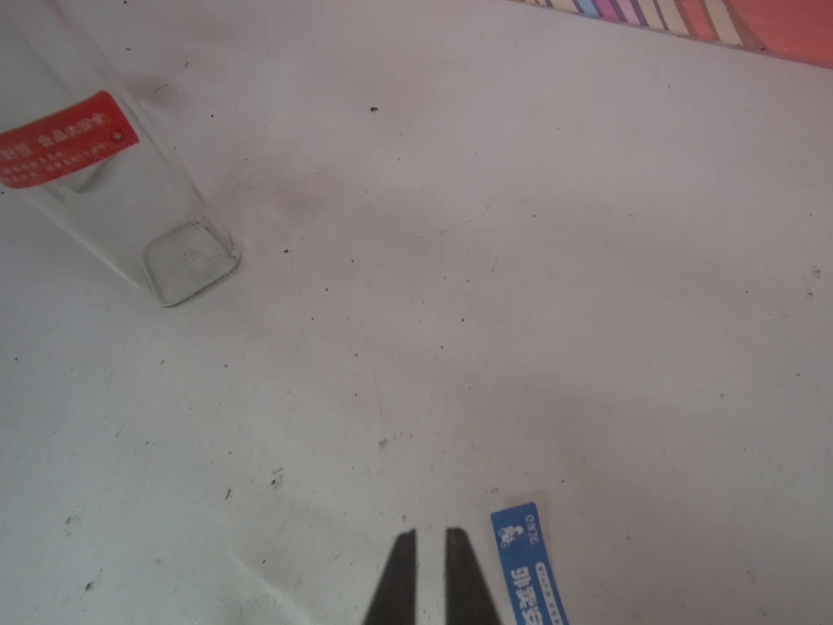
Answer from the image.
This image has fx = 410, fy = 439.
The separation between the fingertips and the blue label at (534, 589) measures 11.0 cm.
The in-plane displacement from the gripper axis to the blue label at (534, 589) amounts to 4.3 cm right and 9.0 cm down.
